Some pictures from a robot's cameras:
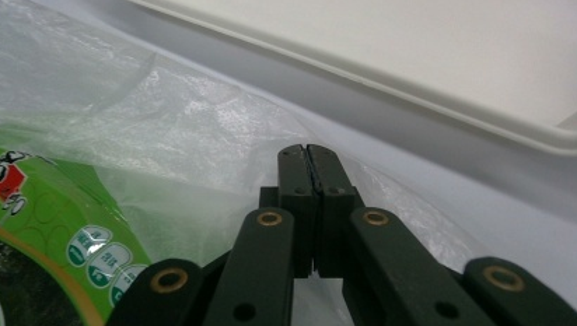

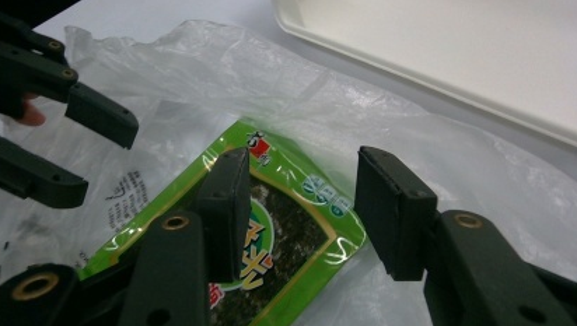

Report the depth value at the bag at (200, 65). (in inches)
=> Around 8.3 inches.
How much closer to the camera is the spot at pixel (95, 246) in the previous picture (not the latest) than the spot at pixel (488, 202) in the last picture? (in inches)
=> 2.9 inches.
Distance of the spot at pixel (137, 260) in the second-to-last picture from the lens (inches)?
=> Around 3.3 inches.
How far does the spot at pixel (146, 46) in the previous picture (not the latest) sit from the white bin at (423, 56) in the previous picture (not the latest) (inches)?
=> Around 5.7 inches.
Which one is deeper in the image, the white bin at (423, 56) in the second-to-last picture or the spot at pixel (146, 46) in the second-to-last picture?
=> The spot at pixel (146, 46) in the second-to-last picture.
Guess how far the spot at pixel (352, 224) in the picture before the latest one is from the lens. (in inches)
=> Around 2.8 inches.
